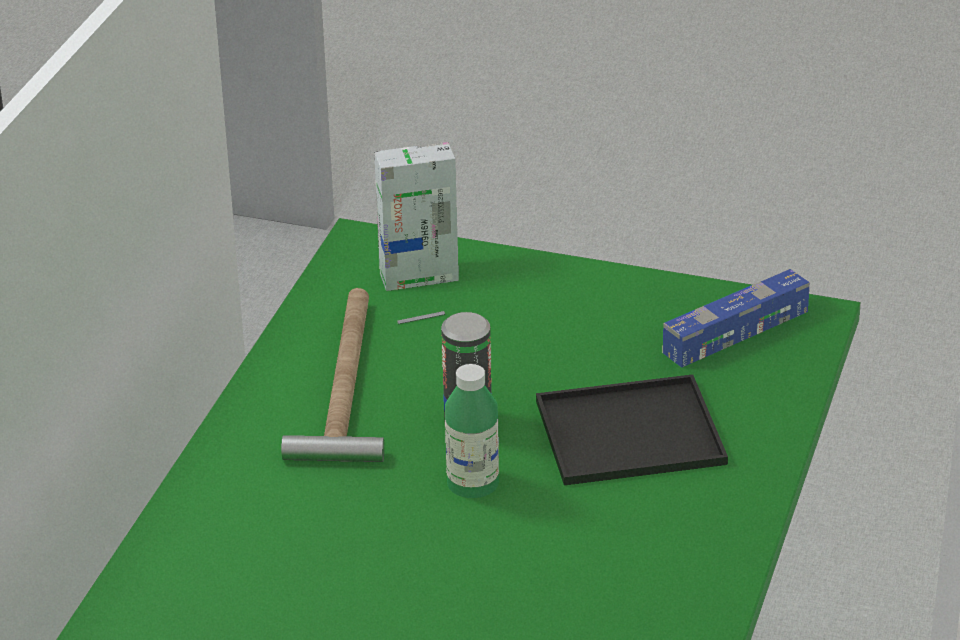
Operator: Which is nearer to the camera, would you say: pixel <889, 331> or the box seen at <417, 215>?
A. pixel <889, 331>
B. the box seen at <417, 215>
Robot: B
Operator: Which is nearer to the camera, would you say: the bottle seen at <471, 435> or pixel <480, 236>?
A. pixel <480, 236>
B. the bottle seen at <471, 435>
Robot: B
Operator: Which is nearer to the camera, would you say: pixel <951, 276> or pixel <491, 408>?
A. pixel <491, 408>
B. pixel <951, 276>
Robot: A
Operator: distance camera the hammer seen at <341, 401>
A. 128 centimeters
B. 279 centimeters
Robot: B
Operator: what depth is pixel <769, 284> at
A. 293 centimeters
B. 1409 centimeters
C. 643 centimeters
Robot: A
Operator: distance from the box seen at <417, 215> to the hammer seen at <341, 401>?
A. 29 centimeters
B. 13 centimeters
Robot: A
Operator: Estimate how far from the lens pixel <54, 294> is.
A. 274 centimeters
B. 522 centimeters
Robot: A
